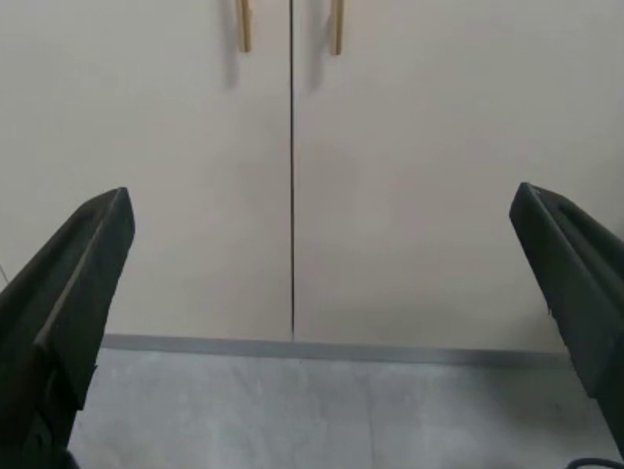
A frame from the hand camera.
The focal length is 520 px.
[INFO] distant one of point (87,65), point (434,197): Point (434,197)
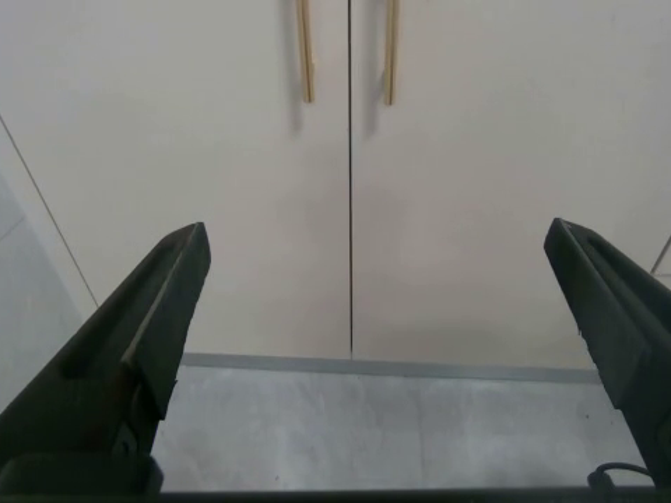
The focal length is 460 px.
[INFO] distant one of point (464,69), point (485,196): Point (485,196)
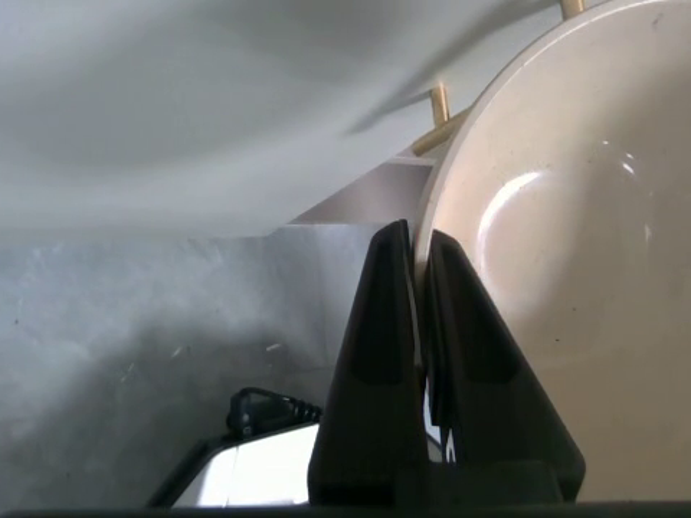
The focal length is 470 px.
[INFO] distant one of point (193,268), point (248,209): Point (193,268)
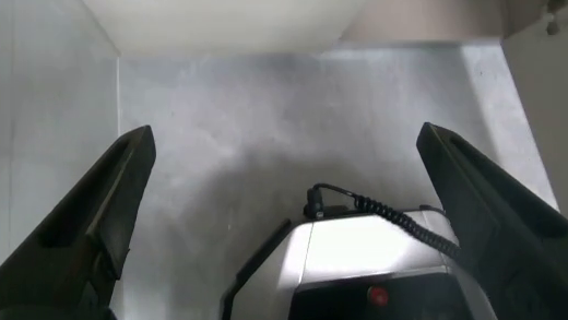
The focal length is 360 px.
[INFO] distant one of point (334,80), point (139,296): Point (334,80)
